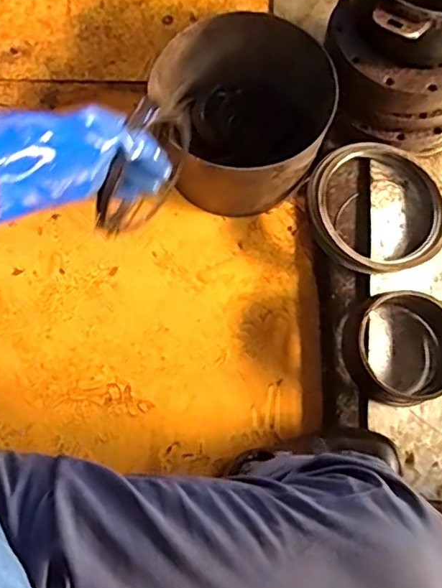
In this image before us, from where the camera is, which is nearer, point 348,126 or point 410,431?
point 410,431

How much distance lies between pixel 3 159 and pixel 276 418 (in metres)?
0.569

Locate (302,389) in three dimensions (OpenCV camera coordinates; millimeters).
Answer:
(122, 146, 851)

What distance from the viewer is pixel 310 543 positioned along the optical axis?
14.48 inches

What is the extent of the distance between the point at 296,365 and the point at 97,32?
71.9 cm

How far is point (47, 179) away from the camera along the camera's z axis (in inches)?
18.63

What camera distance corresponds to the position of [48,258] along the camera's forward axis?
89.6 centimetres

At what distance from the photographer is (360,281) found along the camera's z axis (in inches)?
33.70

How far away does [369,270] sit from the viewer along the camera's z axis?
850 mm

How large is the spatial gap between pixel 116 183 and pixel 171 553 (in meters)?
0.357

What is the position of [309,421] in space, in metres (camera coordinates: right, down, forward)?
(0.130, 0.191, 0.831)

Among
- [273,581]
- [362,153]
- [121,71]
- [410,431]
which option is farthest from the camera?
[121,71]

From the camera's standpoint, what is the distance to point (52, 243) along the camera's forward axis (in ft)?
2.957

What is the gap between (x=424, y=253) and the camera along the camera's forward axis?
860 mm

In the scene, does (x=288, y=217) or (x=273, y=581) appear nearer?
(x=273, y=581)

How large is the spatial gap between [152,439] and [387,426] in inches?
13.56

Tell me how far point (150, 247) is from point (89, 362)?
0.701ft

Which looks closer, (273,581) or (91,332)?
(273,581)

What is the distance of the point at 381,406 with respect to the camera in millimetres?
815

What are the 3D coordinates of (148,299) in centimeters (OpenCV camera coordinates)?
(-11.9, 0.9, 88.2)

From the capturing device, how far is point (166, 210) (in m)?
0.927

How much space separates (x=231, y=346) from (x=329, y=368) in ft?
0.503

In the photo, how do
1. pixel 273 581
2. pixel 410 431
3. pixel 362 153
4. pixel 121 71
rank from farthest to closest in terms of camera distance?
1. pixel 121 71
2. pixel 362 153
3. pixel 410 431
4. pixel 273 581
